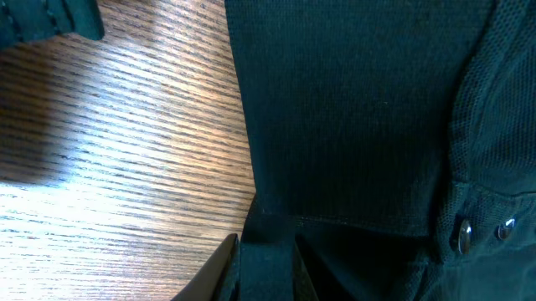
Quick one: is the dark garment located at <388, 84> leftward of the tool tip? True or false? False
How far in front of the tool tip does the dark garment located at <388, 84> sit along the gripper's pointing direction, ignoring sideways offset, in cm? Roughly 0.7 centimetres ahead of the tips.
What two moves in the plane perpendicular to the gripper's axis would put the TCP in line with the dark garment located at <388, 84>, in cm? The gripper should go 3.5 centimetres to the right and 5.5 centimetres up.
